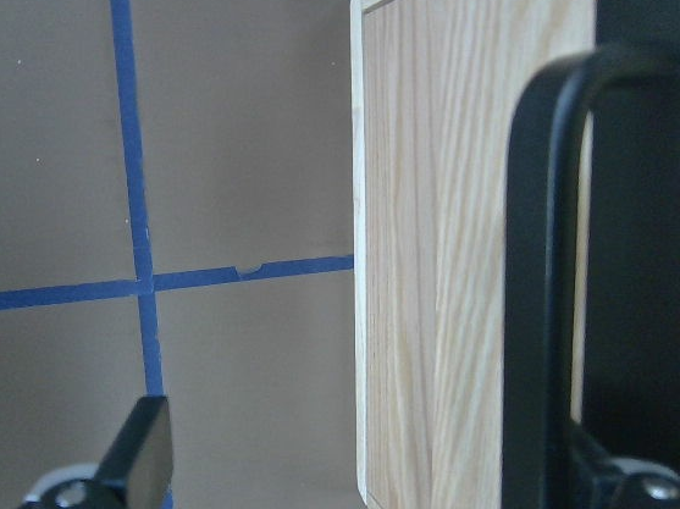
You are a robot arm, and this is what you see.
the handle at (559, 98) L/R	right
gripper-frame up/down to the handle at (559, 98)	up by 81 millimeters
